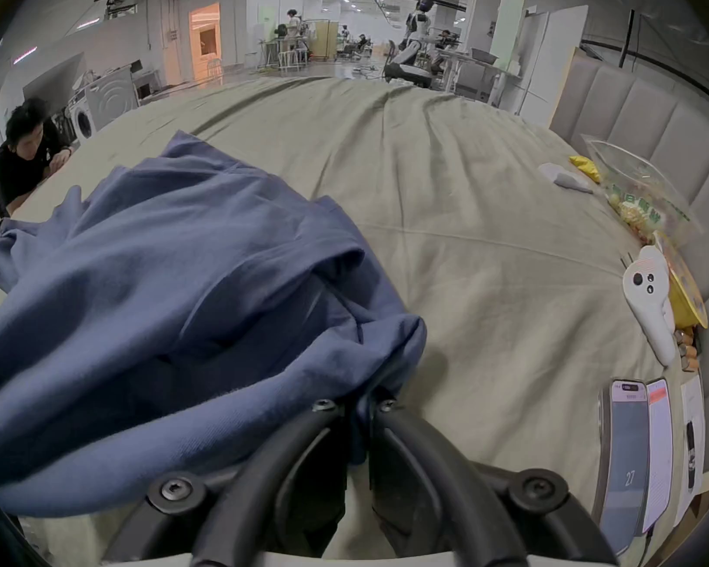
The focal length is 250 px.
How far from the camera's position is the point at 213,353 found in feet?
0.36

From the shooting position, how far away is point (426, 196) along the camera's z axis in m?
0.21

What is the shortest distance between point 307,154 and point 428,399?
25.8 centimetres

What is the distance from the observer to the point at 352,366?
97 millimetres

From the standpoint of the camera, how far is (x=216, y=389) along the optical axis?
104 mm

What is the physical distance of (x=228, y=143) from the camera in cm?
26.8

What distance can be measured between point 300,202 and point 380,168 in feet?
0.35

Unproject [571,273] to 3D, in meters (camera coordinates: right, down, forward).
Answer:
(0.208, -0.010, 0.177)

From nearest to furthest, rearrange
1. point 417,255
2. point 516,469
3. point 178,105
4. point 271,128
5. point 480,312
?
point 516,469 → point 480,312 → point 417,255 → point 271,128 → point 178,105

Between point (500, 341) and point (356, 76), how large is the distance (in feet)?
15.93

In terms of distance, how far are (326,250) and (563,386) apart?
179 mm

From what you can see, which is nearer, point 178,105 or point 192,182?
point 192,182

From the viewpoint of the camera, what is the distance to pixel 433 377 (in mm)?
122

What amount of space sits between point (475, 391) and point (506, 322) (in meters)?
0.06

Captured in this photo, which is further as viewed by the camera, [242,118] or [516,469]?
[242,118]

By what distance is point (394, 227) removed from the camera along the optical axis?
0.607ft

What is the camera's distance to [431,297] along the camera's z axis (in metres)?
0.15

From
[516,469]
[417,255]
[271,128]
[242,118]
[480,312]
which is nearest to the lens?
[516,469]

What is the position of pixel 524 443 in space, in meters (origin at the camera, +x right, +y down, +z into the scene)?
(0.096, 0.091, 0.098)

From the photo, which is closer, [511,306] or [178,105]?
[511,306]

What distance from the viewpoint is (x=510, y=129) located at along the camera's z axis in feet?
1.46

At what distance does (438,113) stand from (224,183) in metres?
0.45

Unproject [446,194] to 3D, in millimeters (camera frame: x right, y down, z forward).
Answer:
(89, -87, 221)
